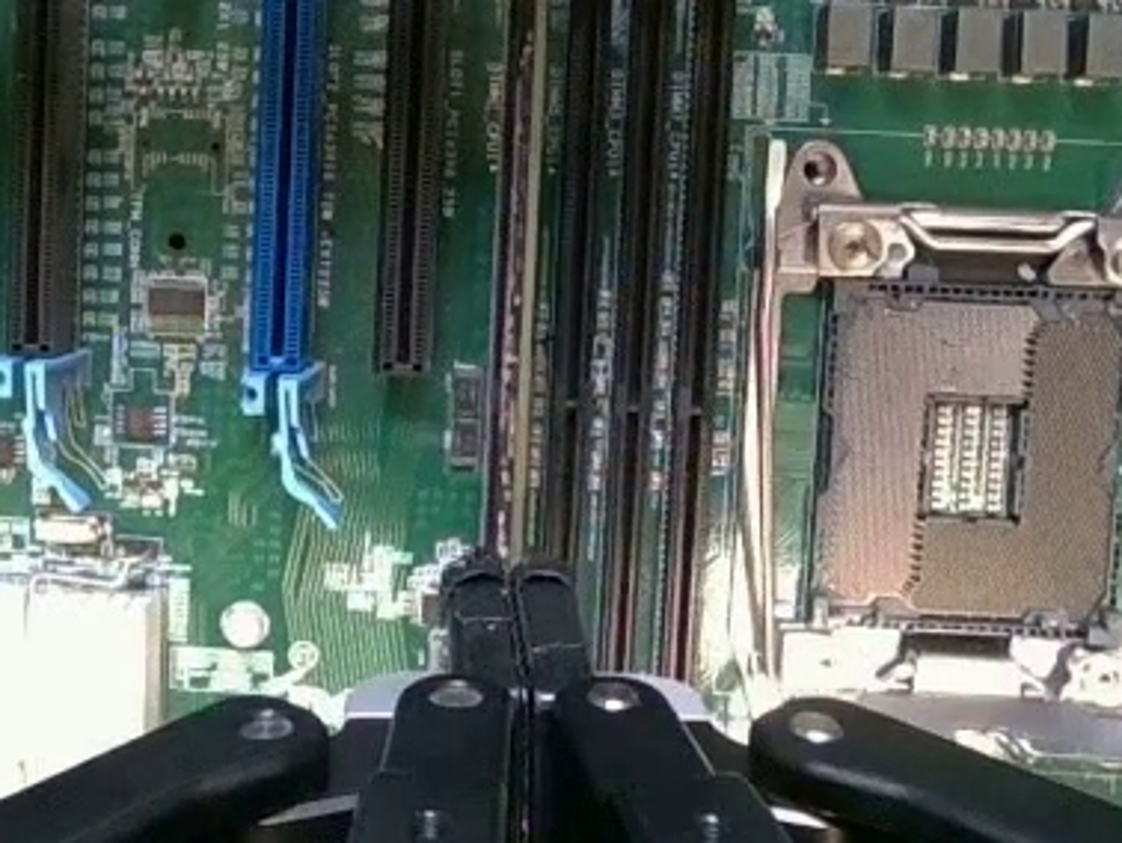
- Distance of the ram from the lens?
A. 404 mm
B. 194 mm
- B
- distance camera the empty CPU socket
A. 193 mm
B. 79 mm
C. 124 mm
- A
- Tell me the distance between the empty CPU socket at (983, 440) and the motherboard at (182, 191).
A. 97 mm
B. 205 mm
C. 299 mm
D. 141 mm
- D
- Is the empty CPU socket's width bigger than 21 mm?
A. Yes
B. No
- A
